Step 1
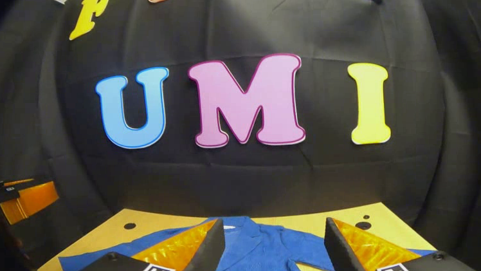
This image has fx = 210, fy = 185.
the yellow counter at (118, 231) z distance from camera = 606 mm
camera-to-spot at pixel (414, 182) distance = 614 mm
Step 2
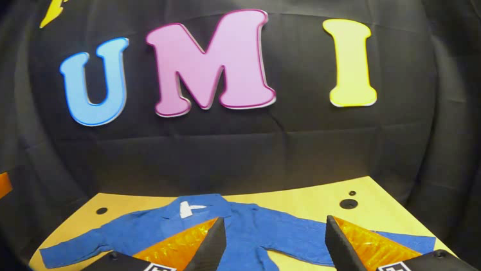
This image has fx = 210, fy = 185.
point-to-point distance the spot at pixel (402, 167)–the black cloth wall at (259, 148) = 577 mm
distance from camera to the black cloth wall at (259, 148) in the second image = 622 mm
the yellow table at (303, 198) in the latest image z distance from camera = 596 mm
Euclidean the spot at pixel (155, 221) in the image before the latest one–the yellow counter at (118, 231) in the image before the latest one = 178 mm
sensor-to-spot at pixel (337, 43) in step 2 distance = 494 mm
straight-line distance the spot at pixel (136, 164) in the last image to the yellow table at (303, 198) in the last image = 586 mm
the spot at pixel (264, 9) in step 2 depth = 487 mm
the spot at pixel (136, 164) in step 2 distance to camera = 670 mm
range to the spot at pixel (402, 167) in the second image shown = 617 mm
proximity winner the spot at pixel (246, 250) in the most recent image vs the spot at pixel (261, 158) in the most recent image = the spot at pixel (246, 250) in the most recent image
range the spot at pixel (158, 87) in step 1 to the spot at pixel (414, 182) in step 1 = 1085 mm
